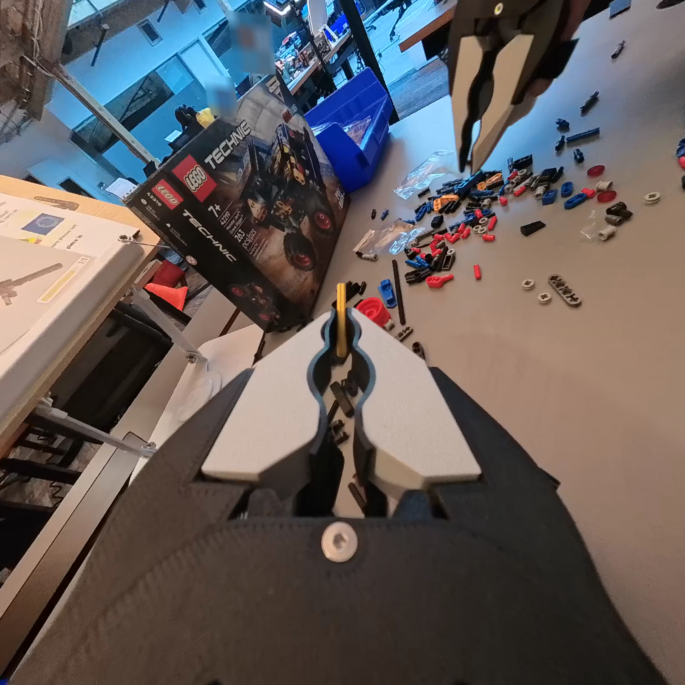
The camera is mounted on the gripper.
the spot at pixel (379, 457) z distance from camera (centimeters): 6.8
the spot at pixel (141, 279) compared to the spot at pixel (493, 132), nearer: spot at pixel (493, 132)
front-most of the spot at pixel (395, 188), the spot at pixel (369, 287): spot at pixel (369, 287)
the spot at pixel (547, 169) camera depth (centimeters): 26.4
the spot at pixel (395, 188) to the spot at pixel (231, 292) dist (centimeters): 27.9
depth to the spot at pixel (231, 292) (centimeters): 32.3
